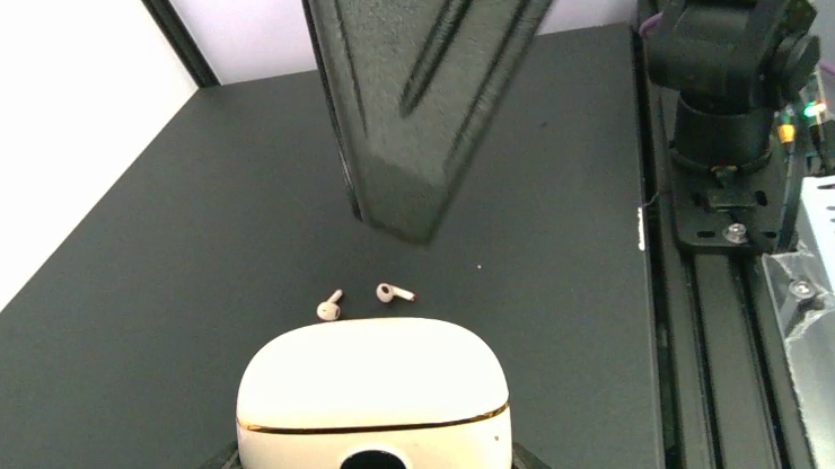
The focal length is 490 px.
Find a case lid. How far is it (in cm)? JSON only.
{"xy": [374, 372], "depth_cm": 8.7}
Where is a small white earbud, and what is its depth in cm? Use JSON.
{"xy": [387, 291], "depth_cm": 41.3}
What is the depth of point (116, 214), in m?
0.660
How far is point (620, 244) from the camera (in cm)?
37.5
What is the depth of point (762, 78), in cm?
29.2
